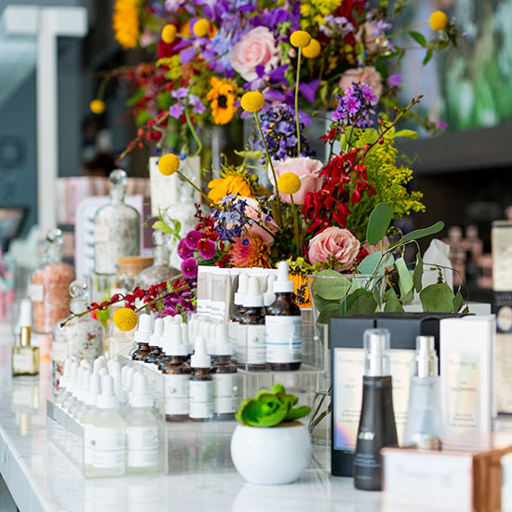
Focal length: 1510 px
**How distant is the black product box at x=356, y=372 from the white lotion bottle at x=141, y=430?
[A] 1.6 feet
[B] 6.7 feet
[C] 3.2 feet
[D] 0.7 feet**
[D]

**What is the depth value of the point at x=222, y=251?
[A] 6.1 feet
[B] 2.9 feet**
[A]

**quick q: the black product box at x=356, y=372 farther from cam than the glass apothecary bottle at x=115, y=228?
[A] No
[B] Yes**
[A]

